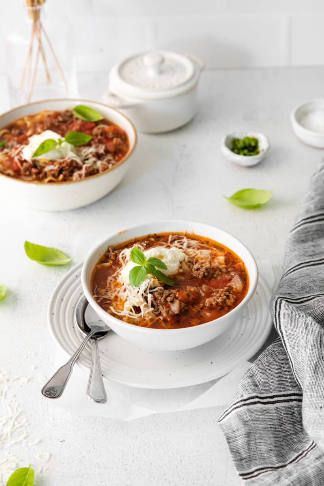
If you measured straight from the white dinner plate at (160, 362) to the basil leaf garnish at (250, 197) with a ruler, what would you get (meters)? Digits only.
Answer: 0.311
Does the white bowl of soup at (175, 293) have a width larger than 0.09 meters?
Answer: Yes.
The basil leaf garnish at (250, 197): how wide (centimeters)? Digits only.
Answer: 2.3
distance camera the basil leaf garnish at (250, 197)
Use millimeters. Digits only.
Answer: 977
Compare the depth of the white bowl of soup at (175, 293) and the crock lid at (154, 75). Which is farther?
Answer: crock lid
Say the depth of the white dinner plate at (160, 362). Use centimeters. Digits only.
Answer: 73.0
